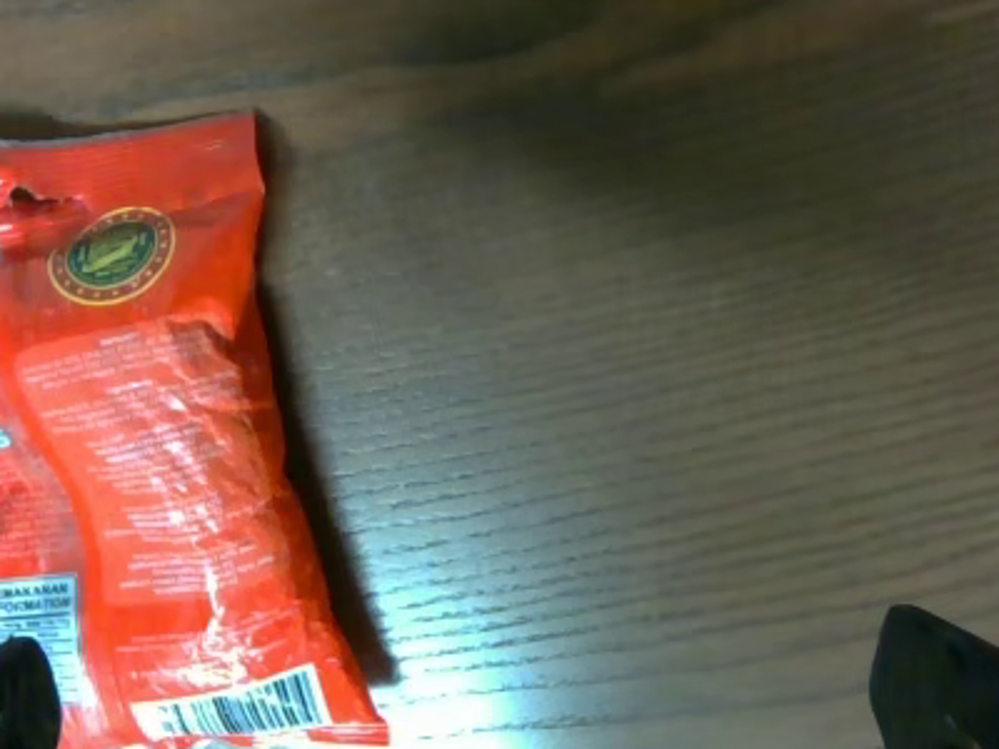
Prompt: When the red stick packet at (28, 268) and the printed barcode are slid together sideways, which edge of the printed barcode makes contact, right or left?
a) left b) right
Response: a)

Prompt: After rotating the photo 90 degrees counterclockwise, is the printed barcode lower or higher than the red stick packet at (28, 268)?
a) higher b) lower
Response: a)

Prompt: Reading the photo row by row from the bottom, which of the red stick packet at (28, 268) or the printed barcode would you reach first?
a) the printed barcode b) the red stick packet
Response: a)

